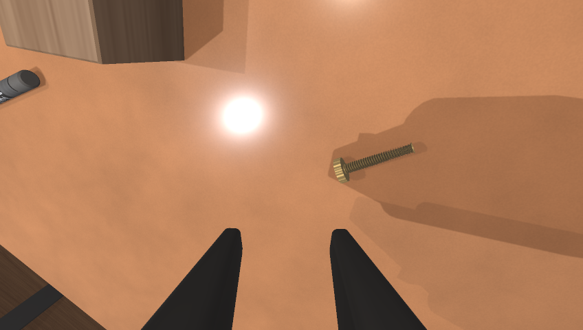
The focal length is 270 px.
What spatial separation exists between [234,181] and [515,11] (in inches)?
5.55

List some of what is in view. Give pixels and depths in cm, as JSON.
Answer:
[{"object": "bolt", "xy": [346, 168], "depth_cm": 12.4}]

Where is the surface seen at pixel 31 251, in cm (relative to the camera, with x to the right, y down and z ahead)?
(-23.9, 8.0, 24.6)

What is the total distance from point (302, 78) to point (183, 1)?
0.065m

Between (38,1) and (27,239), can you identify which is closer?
(38,1)

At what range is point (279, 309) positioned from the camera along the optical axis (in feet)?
0.604

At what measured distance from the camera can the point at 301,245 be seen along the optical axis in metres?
0.157

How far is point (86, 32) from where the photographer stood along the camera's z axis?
8.8cm

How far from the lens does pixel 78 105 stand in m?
0.163

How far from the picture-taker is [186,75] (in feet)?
0.447

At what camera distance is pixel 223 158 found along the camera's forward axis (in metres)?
0.149

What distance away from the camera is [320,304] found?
0.172 metres

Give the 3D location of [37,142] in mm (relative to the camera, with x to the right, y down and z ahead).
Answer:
(-177, -16, 187)

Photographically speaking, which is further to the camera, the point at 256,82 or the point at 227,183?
the point at 227,183

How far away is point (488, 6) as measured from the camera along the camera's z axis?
0.094m

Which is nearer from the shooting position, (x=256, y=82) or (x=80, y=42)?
(x=80, y=42)

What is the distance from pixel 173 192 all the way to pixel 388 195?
12.8 centimetres

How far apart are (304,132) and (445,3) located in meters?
0.073
